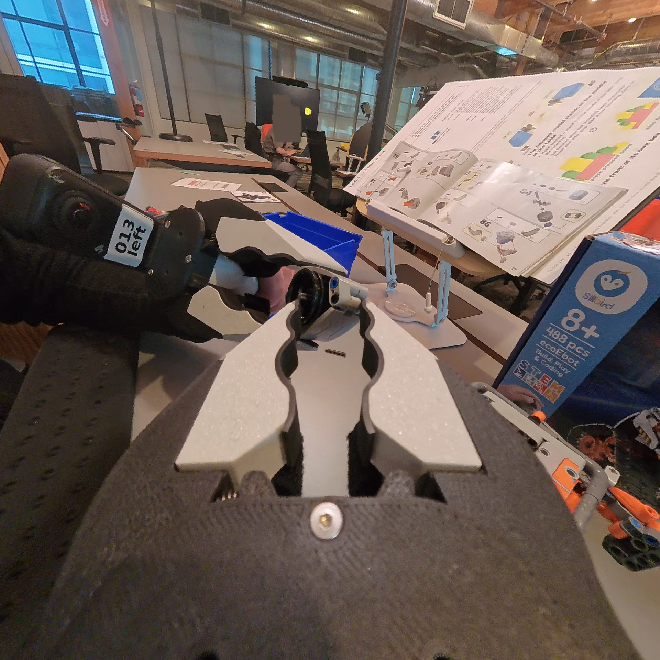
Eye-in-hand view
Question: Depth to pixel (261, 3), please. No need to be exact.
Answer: 446 centimeters

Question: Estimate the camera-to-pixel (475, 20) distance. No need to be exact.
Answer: 441 centimeters

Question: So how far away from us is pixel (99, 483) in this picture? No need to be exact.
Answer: 22 centimeters

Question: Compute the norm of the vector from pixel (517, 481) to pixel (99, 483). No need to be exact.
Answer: 30 centimeters

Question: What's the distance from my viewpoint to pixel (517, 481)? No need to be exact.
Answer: 6 centimeters

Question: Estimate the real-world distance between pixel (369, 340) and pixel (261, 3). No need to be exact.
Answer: 692 centimeters

